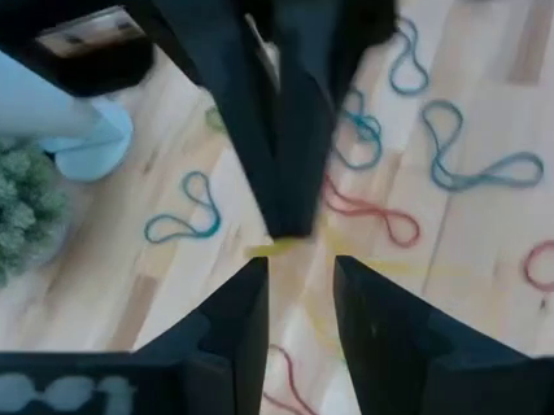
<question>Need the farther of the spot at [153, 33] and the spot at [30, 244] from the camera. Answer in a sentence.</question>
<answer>When the spot at [153, 33] and the spot at [30, 244] are compared by camera distance, the farther is the spot at [30, 244].</answer>
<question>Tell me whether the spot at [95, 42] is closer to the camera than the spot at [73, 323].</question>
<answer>yep</answer>
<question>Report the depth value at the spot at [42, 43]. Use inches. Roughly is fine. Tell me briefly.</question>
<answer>The depth of the spot at [42, 43] is 6 inches.</answer>
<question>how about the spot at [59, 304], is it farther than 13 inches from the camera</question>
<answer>yep</answer>
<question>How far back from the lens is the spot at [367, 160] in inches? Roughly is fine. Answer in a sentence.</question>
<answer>The distance from the camera to the spot at [367, 160] comes out to 15 inches.</answer>
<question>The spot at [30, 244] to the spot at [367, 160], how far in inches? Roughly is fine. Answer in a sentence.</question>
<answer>A string stretched from the spot at [30, 244] to the spot at [367, 160] would measure 12 inches.</answer>
